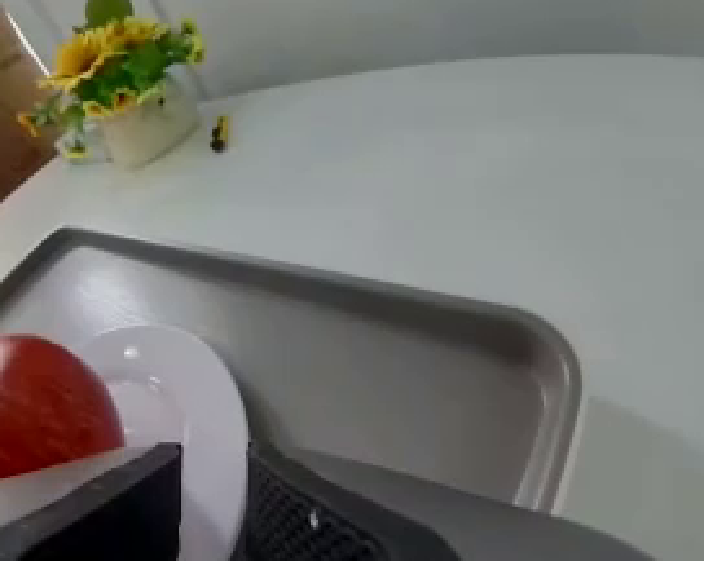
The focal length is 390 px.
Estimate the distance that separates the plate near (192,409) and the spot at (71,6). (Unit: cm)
The distance is about 80.7 cm.
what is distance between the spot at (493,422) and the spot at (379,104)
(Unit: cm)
Straight line: 29.4 cm.
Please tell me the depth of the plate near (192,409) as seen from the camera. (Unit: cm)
It's 14.4 cm away.
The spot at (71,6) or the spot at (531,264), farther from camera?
The spot at (71,6).
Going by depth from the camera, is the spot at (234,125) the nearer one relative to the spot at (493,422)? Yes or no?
No.
